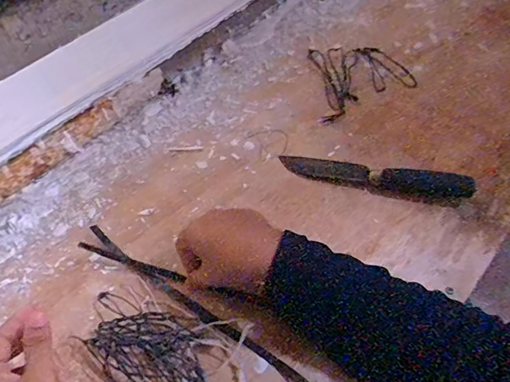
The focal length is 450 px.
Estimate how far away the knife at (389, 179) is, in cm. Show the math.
Edges: (289, 171), (476, 191)
True size across the line of sight: about 21.8 cm
Apparent size = sqrt((476 - 289)^2 + (191 - 171)^2) = 188 px
Distance = focal length * true size / apparent size = 450 * 21.8 / 188 = 52.2 cm
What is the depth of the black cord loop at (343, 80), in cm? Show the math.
Edges: (323, 83), (417, 83)
True size across the line of sight: about 13.5 cm
Apparent size = 417 - 323 = 94 px
Distance = focal length * true size / apparent size = 450 * 13.5 / 94 = 64.6 cm
